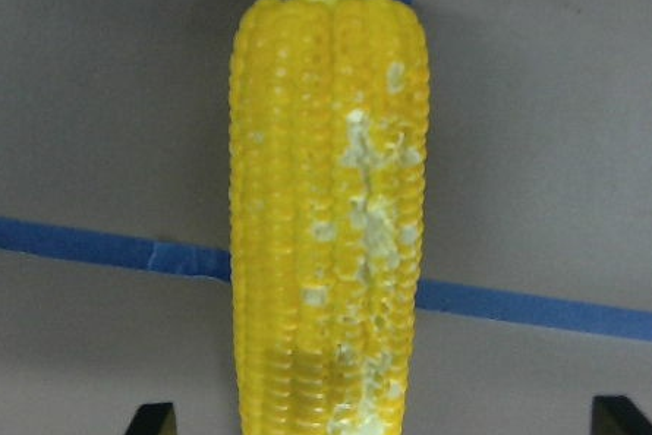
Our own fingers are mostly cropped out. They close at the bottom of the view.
By how much, and which way, is the corn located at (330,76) off to the side of the gripper in inches? Answer in a sentence.
Measured sideways from the fingers, the position of the corn is 0.5 inches to the left.

How far ahead of the fingertips is the corn, measured along the gripper's pointing direction in inches? Answer in a sentence.
Measured along the approach axis, the fingertips are short of the corn by 0.5 inches.

vertical gripper-frame offset to the corn in inches? Answer in a sentence.
On the wrist cam picture, the corn is away from where the fingers aim, vertically, by 3.1 inches up.

